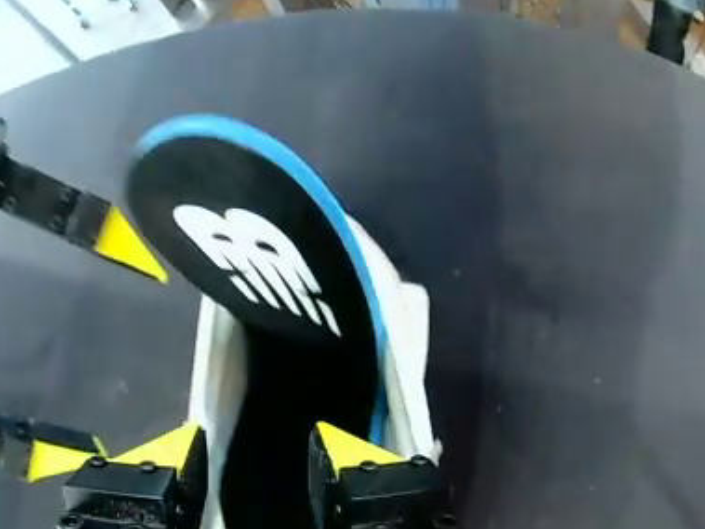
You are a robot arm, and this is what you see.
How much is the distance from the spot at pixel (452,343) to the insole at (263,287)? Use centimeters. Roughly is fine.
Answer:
13
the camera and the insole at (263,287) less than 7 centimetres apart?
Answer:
no
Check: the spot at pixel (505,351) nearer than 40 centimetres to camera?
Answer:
yes
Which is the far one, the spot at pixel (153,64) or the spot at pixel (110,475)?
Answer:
spot at pixel (153,64)
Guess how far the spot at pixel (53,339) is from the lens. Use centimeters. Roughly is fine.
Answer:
25
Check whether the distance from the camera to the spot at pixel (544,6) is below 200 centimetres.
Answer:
yes
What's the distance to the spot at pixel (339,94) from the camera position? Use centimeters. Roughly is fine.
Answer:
28
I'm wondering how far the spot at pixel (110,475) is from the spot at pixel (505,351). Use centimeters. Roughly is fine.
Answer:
19
